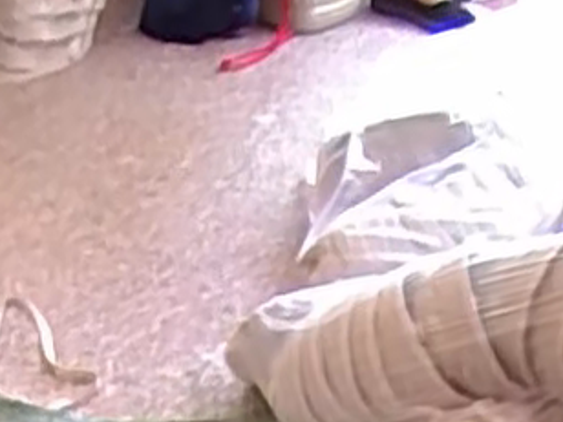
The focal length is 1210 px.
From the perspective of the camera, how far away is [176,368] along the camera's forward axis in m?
1.36

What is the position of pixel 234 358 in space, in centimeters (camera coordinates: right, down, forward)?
(-4.7, 15.0, 122.4)

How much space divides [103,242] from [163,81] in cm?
44.7

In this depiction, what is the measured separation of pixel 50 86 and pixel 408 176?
713mm

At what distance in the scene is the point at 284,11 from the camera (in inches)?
86.07

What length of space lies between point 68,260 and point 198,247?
161mm

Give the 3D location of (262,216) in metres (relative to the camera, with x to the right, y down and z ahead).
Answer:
(-0.026, 0.008, 1.657)

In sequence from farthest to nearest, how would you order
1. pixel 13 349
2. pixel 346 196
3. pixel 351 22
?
pixel 351 22 > pixel 346 196 > pixel 13 349

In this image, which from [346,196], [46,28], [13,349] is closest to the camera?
[13,349]

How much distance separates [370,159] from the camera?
5.136 ft

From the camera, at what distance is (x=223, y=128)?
75.79 inches

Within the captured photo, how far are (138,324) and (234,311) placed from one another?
11.4 centimetres

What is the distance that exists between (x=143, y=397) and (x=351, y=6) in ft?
4.98

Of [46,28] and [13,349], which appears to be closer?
[13,349]

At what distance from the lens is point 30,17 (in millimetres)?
1799

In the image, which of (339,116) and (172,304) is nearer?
(172,304)

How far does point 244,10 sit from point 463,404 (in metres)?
1.16

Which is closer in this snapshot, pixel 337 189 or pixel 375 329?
pixel 375 329

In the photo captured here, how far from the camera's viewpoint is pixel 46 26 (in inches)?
71.19

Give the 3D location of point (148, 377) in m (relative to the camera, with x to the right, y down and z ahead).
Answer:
(-0.149, 0.187, 1.366)

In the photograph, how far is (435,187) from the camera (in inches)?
58.35

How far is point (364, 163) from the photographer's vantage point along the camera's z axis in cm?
156.7

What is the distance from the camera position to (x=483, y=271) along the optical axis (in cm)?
112.7
